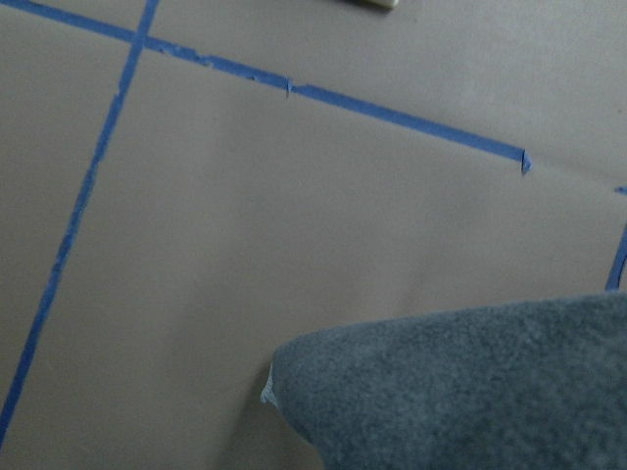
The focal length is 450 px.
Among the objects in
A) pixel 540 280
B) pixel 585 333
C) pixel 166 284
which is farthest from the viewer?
pixel 166 284

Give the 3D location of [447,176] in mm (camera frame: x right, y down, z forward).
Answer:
(98, -42, 334)

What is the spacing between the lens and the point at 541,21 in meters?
0.332

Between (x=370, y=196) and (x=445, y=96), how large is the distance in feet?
0.302

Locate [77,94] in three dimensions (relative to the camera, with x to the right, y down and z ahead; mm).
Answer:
(-188, -110, 359)

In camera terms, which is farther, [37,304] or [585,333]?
[37,304]

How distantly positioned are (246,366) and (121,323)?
0.103 m

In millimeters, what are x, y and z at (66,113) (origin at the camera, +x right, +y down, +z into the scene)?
(-197, -96, 359)

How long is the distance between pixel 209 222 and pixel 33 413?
203 mm

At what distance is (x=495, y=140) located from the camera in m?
0.332

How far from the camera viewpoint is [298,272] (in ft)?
1.118

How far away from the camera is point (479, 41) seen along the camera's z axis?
0.335m

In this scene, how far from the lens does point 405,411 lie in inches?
4.44

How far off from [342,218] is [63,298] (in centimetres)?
22.7

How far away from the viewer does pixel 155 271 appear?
0.350m

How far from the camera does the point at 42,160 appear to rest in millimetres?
359

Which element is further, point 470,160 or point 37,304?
point 37,304

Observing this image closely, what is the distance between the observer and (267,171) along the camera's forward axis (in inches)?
13.57

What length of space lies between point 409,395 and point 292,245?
0.231 metres

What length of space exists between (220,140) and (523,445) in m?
0.308

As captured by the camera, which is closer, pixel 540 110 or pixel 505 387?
pixel 505 387

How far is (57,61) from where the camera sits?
361 mm

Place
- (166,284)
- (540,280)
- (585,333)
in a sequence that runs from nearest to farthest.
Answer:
(585,333), (540,280), (166,284)
